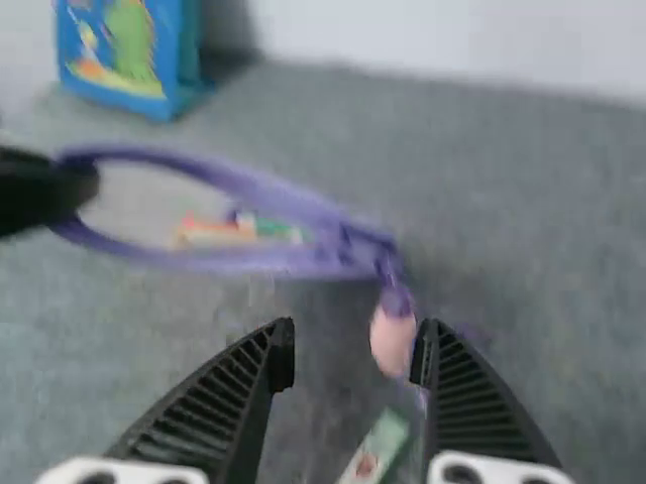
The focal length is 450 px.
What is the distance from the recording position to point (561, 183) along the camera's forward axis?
342mm

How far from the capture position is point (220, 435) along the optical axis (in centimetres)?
8.5

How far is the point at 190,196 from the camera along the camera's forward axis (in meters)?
0.404

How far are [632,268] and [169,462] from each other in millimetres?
306

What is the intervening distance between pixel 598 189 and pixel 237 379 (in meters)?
0.323

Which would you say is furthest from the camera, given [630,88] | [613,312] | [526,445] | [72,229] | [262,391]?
[630,88]

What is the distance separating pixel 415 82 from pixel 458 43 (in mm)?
56

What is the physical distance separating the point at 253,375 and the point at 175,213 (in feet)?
1.040

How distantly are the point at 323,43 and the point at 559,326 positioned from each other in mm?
394

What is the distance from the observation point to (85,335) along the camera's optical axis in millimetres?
334

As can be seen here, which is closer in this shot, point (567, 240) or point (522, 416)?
point (522, 416)

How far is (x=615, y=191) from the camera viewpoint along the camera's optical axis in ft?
1.080

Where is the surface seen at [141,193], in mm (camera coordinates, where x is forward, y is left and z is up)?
(417, 174, 45)

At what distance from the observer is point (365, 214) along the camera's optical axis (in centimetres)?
35.7

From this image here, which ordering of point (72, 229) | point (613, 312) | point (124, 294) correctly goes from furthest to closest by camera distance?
point (124, 294) → point (613, 312) → point (72, 229)

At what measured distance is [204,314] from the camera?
32.6 cm

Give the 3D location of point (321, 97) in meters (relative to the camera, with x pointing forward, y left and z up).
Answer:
(0.460, 0.012, 0.147)

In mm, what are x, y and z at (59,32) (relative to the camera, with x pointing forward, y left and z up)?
(547, 330, 253)

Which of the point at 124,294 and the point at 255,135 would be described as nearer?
the point at 124,294

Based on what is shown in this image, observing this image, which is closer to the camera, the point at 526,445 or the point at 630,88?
the point at 526,445

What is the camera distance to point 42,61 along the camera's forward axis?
811 millimetres

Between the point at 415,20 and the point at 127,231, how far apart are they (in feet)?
1.105

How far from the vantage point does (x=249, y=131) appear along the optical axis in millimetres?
446
